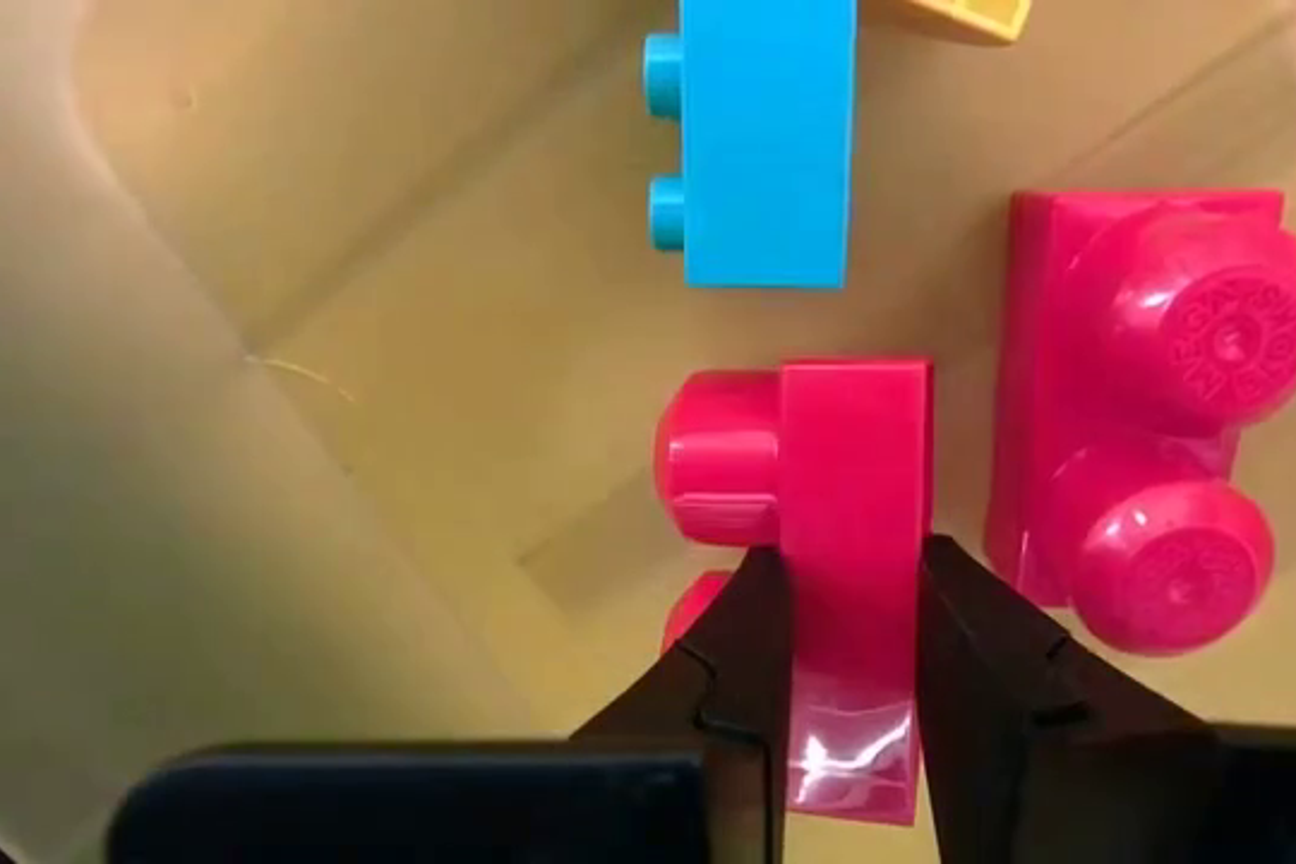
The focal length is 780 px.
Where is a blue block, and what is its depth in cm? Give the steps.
Pixel: (752, 75)
Opposite edges: (683, 140), (851, 145)
Size in the image = sqrt((851 - 683)^2 + (145 - 140)^2) = 168 px
Real size ≈ 1.9 cm
Distance = focal length * real size / size in the image = 780 * 1.9 / 168 = 8.8 cm
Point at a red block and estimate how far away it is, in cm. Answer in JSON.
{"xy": [1170, 313], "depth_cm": 8.4}
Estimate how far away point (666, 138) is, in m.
0.12
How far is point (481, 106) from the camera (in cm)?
11.7
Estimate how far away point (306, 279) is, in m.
0.13
